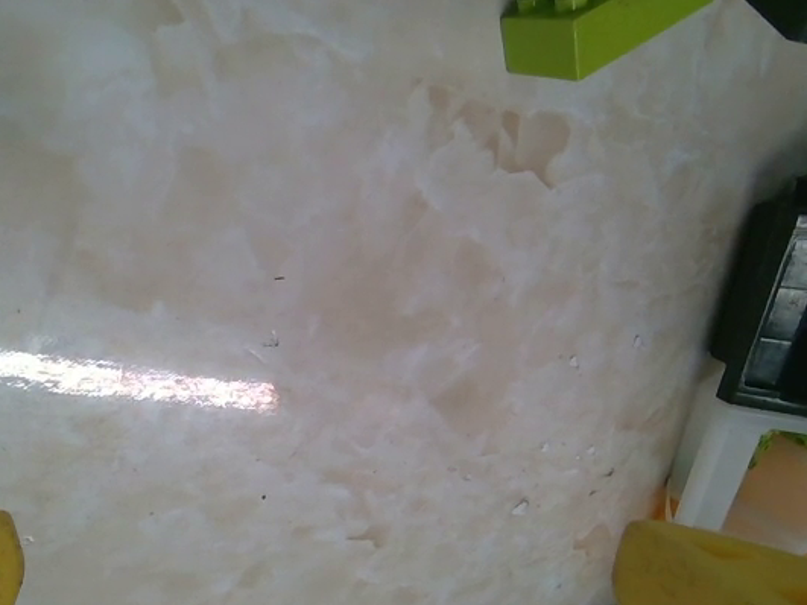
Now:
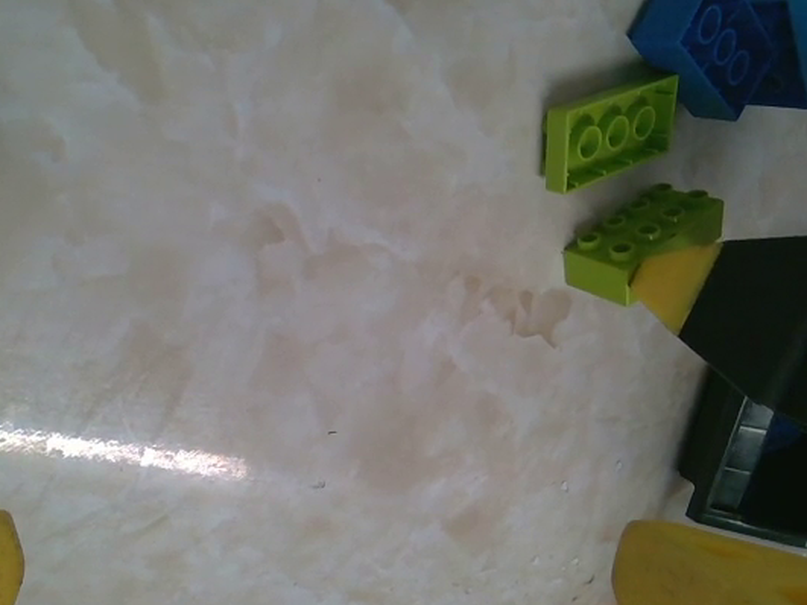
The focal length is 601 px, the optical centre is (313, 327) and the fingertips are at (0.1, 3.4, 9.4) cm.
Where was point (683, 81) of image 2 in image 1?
out of view
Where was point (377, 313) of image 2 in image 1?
[318, 128]
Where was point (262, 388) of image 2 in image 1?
[182, 217]
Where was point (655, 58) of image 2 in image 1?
out of view
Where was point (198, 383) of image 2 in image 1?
[99, 206]
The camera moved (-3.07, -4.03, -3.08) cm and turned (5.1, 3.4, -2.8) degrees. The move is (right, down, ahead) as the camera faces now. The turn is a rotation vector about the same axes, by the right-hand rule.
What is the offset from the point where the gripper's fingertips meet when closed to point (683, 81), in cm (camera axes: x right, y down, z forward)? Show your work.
Match in image 1: out of view, so can't triangulate
Depth by eye ≈ 24.1 cm
Right of the camera ≈ 15.1 cm
Down from the camera ≈ -10.0 cm
From the fingertips = (right, down, depth) - fingertips = (15.1, -10.0, 24.1) - (0.1, 3.4, 9.4) = (15.0, -13.4, 14.7) cm
Between the fingers? no
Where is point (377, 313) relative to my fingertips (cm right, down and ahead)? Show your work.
Match in image 1: (318, 128)
Lens distortion: small
Without the rotation = (318, 128) rotated by (-5.1, -3.4, 2.8) degrees = (291, 185)
Parallax in y = 185 - 313 = -128 px
Pixels from centre = 185 - 327 = -142 px
Depth = (focal length × move down - pixels from centre × move ahead) / parallax = (601 × (-4.03) - (-142) × (-3.08)) / (-128) = (-2422.03 - 437.36) / (-128) = -2859.39 / (-128) = 22.3 cm
Right of the camera = (x - centre x) × depth / focal length = (377 - 313) × 22.3 / 601 = 2.4 cm
Down from the camera = (y - centre y) × depth / focal length = (313 - 327) × 22.3 / 601 = -0.5 cm
From the fingertips = (right, down, depth) - fingertips = (2.4, -0.5, 22.3) - (0.1, 3.4, 9.4) = (2.3, -3.9, 12.9) cm
Between the fingers? no
